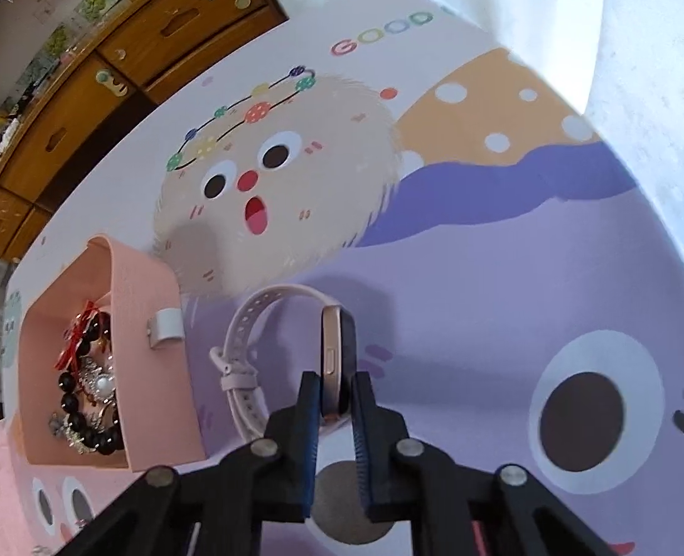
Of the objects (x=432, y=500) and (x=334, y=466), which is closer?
(x=432, y=500)

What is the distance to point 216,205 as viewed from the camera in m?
0.20

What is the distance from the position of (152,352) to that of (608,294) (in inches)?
8.28

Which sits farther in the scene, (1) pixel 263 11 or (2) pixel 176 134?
(1) pixel 263 11

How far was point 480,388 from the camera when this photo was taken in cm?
12.0

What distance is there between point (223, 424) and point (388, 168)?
15.2 cm

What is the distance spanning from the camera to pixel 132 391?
0.12 meters

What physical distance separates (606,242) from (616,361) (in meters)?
0.05

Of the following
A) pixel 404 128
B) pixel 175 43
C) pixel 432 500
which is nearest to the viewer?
pixel 432 500

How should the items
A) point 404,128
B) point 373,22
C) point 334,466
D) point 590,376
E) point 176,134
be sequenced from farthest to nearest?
point 176,134 → point 373,22 → point 404,128 → point 334,466 → point 590,376

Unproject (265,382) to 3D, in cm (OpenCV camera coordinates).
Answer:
(-3.5, 4.8, 15.1)

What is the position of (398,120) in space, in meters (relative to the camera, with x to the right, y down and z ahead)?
(0.031, -0.086, 0.170)

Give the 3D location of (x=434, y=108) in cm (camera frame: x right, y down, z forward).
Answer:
(5.1, -9.3, 16.5)

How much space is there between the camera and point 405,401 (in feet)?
0.42

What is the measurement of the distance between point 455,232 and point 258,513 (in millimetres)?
128

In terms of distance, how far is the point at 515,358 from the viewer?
0.12 metres

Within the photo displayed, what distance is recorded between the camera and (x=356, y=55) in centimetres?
20.0

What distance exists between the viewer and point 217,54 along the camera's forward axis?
1.922ft

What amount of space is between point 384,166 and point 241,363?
0.386ft

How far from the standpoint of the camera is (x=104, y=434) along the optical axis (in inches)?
6.10

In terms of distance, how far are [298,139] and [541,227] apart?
14.1cm

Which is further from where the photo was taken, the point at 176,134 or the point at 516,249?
the point at 176,134

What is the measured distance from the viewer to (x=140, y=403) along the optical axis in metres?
0.13
